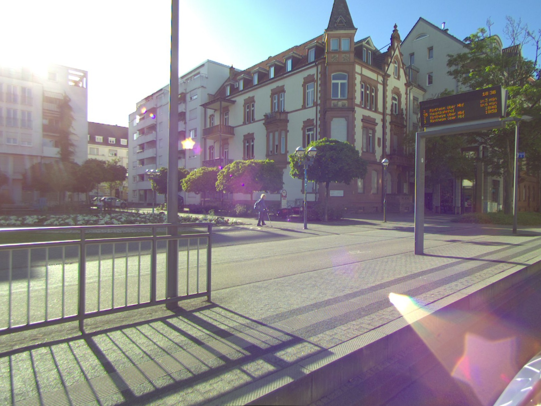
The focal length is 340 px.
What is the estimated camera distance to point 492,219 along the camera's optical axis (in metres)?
20.7

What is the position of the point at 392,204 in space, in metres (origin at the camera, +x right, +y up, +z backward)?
(11.84, -0.14, -32.67)

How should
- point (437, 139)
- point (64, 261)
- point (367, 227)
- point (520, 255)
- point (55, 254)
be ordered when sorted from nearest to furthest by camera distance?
point (520, 255), point (64, 261), point (55, 254), point (367, 227), point (437, 139)

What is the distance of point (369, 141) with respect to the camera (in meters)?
31.8

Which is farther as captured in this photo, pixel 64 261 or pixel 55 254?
pixel 55 254

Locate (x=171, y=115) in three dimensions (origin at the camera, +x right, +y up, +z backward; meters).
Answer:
(-1.14, 0.98, -3.85)

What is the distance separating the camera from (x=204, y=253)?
874 centimetres

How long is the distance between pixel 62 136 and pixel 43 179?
30.9ft

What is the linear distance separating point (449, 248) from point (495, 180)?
111 ft

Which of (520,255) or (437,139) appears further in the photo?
(437,139)

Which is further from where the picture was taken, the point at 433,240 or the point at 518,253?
the point at 433,240

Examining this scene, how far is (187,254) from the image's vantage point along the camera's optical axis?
28.6 feet

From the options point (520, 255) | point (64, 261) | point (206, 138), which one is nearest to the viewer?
point (520, 255)

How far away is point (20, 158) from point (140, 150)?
71.2 feet

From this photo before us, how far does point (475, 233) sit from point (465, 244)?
146 inches

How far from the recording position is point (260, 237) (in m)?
12.5

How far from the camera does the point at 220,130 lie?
1544 inches

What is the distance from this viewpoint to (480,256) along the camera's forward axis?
7139 millimetres

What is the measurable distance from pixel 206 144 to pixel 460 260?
143 feet

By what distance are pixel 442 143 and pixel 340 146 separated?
52.8 ft

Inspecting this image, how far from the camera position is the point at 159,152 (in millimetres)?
57363

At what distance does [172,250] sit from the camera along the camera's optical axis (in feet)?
31.6

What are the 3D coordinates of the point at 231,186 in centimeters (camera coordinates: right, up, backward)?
(-309, 126, -2643)
